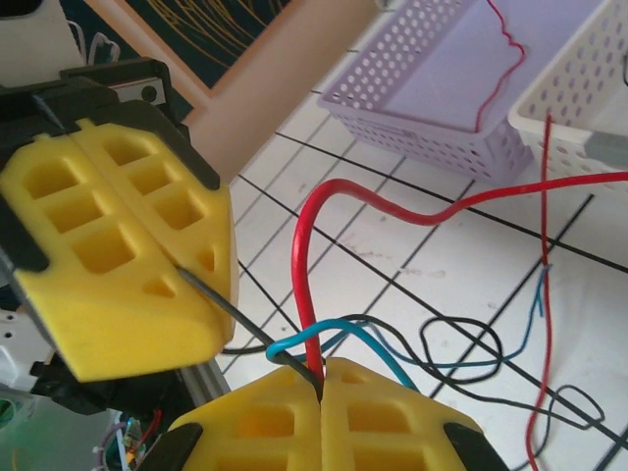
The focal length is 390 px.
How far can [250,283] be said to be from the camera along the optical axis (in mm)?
501

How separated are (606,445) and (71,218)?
0.292 m

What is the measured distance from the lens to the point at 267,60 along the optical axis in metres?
0.714

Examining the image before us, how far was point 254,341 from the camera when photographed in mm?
439

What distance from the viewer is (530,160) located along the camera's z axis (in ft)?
1.137

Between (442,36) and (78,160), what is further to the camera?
(442,36)

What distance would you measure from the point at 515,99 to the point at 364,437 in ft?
1.429

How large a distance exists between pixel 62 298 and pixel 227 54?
69.9 cm

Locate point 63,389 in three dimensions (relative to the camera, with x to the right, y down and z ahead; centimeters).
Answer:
(-24.3, 14.5, 37.2)

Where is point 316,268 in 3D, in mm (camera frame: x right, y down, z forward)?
(3, 33, 445)

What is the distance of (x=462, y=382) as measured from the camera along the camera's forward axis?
0.944 feet

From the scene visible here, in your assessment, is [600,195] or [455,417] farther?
[600,195]

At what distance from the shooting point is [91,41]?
571 millimetres

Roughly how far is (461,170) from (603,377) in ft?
0.686

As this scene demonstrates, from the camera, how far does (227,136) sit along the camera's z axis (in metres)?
0.725

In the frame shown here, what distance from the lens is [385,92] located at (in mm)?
528

